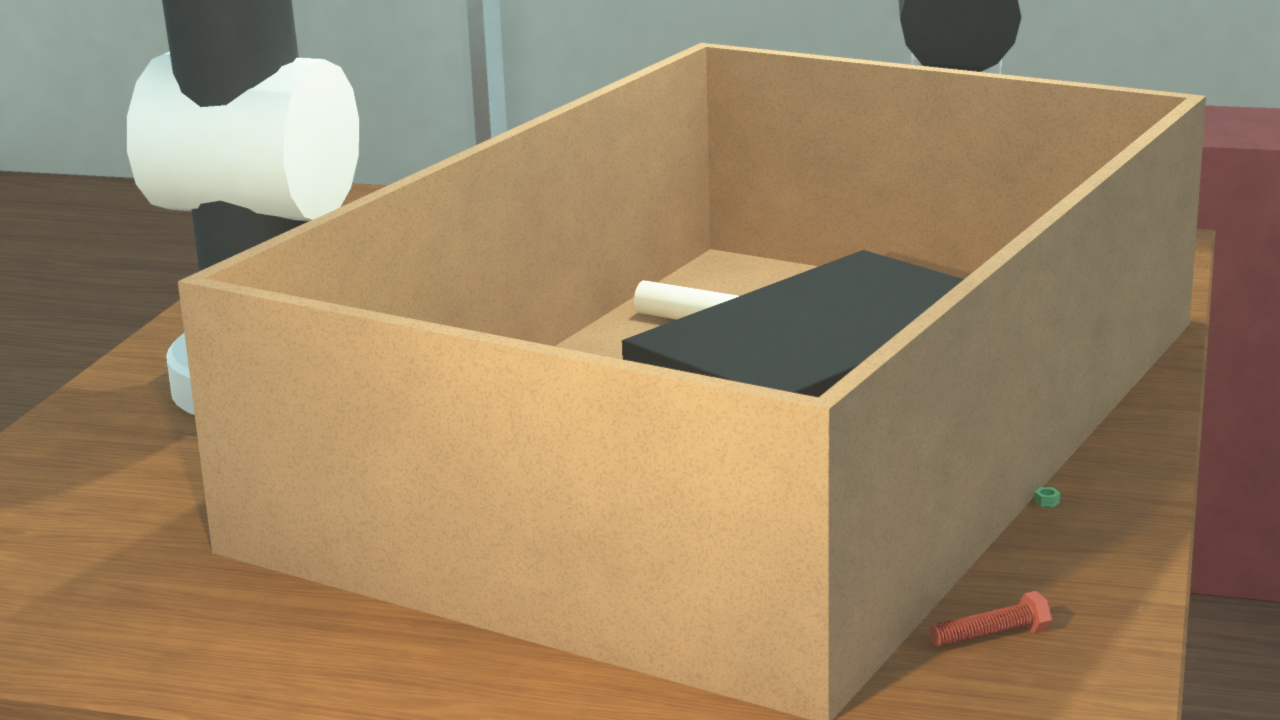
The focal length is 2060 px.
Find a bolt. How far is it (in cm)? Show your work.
Location: (995, 621)
Edge pixels: (930, 635), (1049, 609)
Apparent size = sqrt((1049 - 930)^2 + (635 - 609)^2) = 122 px
Actual size: about 6.7 cm
Distance = focal length * actual size / apparent size = 2060 * 6.7 / 122 = 113.1 cm
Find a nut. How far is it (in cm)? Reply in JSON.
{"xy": [1047, 497], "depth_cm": 122.5}
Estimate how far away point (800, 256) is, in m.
1.627
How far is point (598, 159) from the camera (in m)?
1.493
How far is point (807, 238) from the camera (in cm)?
161.8
